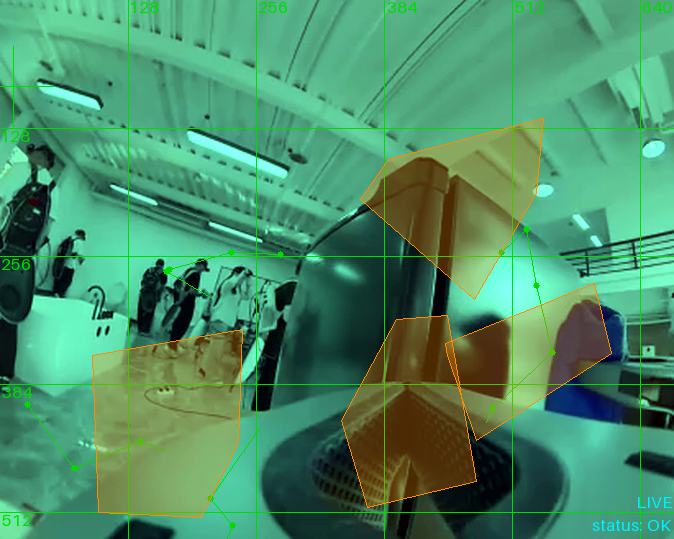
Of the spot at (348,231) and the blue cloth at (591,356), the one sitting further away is the spot at (348,231).
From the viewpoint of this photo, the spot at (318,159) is 3.0 meters away.
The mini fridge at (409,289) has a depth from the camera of 0.2 meters.
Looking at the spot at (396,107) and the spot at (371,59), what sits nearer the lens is the spot at (371,59).
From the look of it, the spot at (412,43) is 1.3 meters from the camera.
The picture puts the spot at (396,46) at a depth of 1.4 meters.
